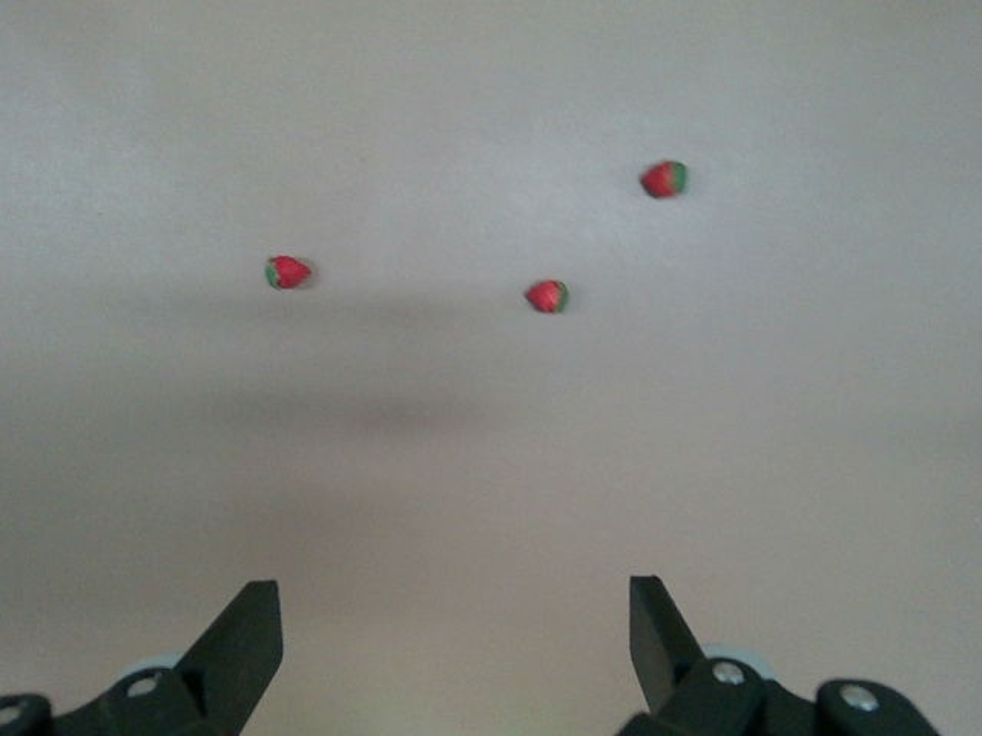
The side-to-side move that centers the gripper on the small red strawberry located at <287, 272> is 17 cm left.
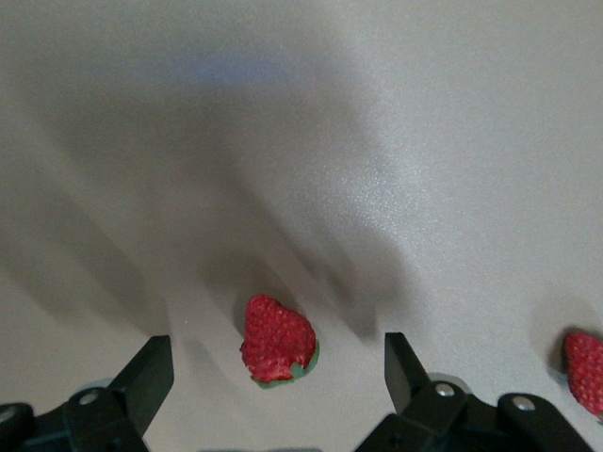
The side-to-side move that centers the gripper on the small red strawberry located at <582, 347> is 13 cm right.
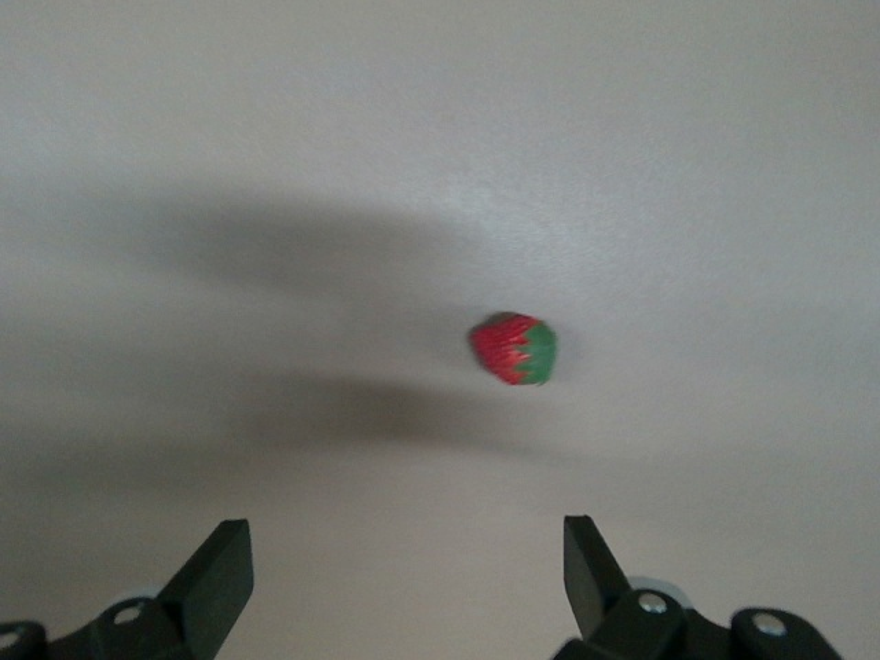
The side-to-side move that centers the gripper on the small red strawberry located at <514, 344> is 4 cm right.
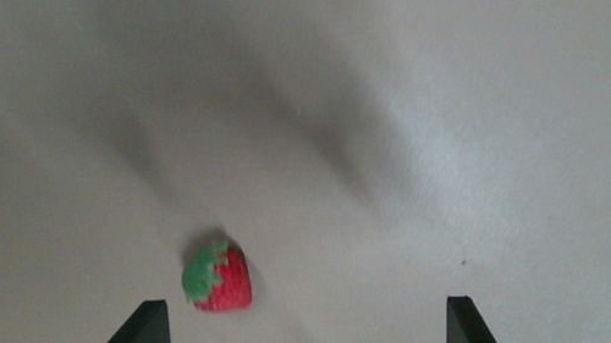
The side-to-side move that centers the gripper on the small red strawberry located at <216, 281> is 4 cm left.
